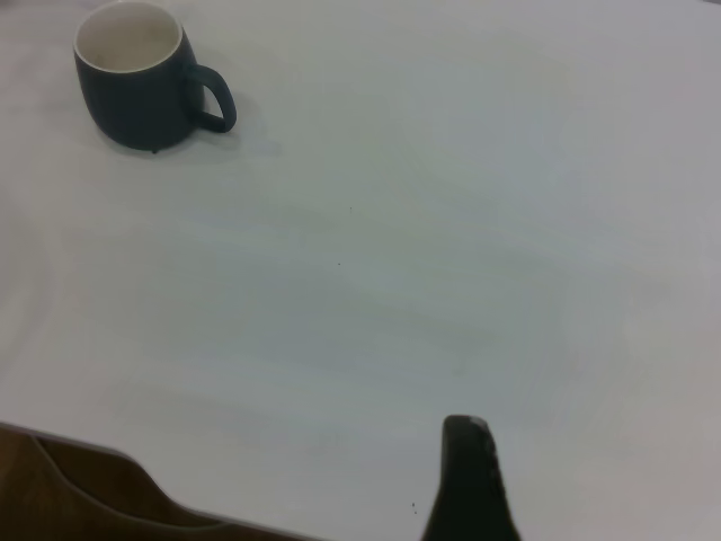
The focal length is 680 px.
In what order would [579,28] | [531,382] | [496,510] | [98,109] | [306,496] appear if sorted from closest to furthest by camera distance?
[496,510] < [306,496] < [531,382] < [98,109] < [579,28]

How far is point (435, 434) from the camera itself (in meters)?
0.468

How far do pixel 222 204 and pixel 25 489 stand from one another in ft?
2.995

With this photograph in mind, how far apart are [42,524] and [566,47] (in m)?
1.108

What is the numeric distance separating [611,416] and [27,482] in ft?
3.565

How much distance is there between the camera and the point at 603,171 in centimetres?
58.1

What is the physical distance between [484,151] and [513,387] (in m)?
0.213

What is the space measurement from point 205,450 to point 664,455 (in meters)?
0.307

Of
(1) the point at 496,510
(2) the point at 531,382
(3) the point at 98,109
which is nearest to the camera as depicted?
(1) the point at 496,510

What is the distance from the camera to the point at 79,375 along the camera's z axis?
482mm

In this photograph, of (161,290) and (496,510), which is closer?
(496,510)

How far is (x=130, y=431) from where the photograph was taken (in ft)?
1.524

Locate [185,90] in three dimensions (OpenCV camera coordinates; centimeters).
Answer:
(-13.1, -14.4, 53.6)

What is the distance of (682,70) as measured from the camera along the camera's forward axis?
641 millimetres

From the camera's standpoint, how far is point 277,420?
0.470 metres

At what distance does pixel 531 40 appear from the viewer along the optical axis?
0.657m

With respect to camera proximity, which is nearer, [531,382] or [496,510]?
[496,510]

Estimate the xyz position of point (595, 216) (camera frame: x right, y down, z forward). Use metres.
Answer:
(0.195, -0.048, 0.558)

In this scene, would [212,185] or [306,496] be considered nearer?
[306,496]

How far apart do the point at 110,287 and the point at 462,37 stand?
0.396m

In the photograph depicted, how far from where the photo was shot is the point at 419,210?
558 millimetres

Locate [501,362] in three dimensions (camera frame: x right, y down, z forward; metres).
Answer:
(0.106, 0.062, 0.494)

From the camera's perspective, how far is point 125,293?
51.5 cm
